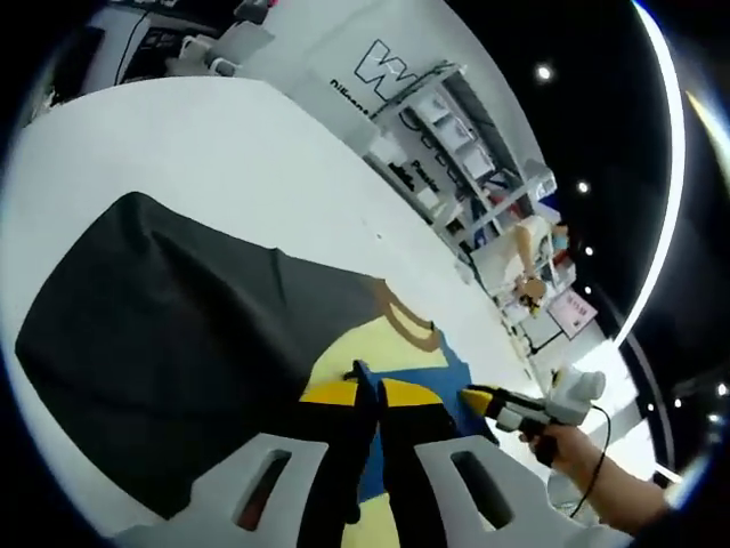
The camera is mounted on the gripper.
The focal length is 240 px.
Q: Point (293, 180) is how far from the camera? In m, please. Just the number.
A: 0.301
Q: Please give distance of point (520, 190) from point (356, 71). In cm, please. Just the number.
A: 214.4
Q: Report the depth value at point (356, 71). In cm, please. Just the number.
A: 176.2
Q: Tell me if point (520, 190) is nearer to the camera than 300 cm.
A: Yes.
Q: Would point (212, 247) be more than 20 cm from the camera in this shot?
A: No.
